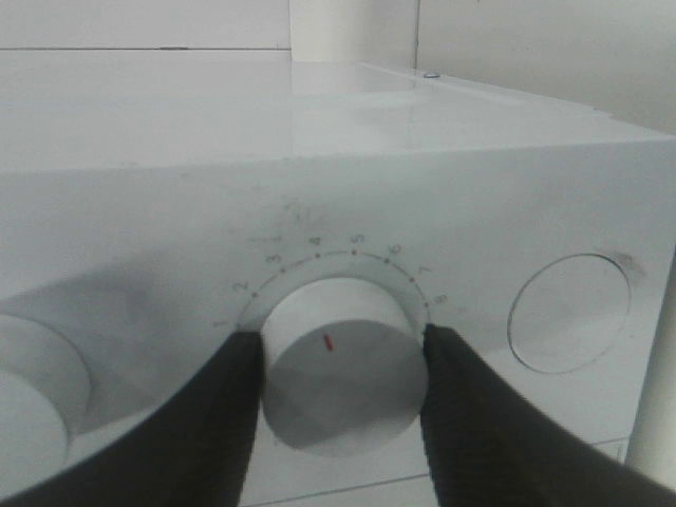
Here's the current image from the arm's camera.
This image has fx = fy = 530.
I wonder if the point at [500, 338] is further away from the camera than the point at [100, 32].
[1] Yes
[2] No
=> [2] No
From where this photo was taken, how far away is the point at [372, 414]?
[1] 50.2 cm
[2] 11.2 cm
[3] 23.7 cm
=> [2] 11.2 cm
Judge whether the point at [321, 350] lies more than 5.5 cm away from the camera.
[1] Yes
[2] No
=> [1] Yes
